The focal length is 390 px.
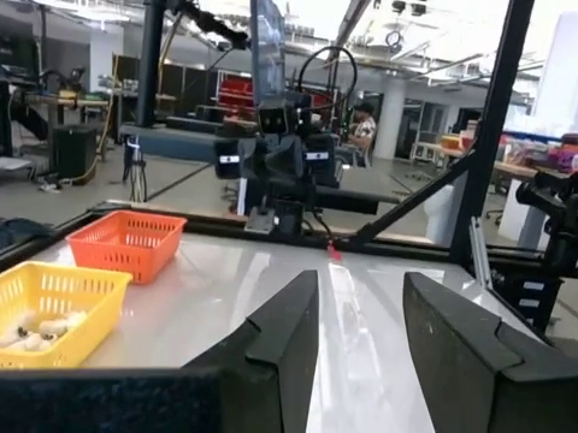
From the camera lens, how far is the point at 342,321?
496 mm

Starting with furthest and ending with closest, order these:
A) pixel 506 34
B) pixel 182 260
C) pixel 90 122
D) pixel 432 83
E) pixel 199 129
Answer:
pixel 90 122, pixel 432 83, pixel 199 129, pixel 506 34, pixel 182 260

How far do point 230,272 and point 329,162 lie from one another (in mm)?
225

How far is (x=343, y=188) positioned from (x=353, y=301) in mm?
615

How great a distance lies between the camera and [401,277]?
67.3 centimetres

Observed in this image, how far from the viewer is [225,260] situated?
0.655m

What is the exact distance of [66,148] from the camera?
3.876 meters

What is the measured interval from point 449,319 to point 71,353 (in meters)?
0.353

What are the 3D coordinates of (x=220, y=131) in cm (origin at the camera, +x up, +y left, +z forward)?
(26.2, 20.7, 123.5)

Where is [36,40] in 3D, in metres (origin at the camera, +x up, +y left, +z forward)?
(1.632, 2.320, 3.839)

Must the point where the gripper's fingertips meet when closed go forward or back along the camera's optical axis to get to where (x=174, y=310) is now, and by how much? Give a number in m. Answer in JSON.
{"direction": "forward", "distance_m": 0.375}

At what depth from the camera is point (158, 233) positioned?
0.655 m

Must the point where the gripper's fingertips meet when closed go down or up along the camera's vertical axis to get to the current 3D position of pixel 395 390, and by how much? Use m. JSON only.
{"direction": "down", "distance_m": 0.154}

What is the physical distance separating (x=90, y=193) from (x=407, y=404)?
4067 mm

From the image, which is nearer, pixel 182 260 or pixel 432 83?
pixel 182 260

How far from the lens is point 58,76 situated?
4126 millimetres

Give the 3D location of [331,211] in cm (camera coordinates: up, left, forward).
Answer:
(1.6, -12.8, 114.8)

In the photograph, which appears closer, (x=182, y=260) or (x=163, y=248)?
(x=163, y=248)

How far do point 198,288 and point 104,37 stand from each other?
4611 millimetres

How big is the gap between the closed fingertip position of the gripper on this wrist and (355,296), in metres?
0.483

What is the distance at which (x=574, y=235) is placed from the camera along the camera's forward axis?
749 millimetres

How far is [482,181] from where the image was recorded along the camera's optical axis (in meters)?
0.742

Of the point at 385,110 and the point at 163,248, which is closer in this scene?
the point at 163,248

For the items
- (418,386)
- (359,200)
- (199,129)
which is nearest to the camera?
(418,386)

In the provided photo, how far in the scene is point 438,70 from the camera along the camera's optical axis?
4.126 meters

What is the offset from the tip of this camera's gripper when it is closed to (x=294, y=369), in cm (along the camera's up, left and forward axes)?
(-0.7, 2.0, -4.0)

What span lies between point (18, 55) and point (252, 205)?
3.836m
